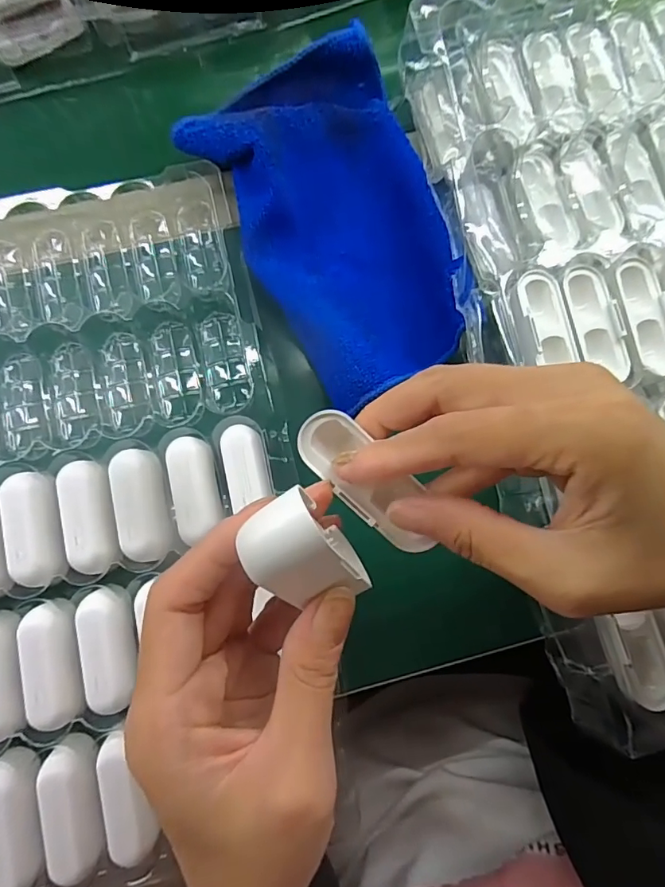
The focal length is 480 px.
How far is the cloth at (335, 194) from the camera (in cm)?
29.3
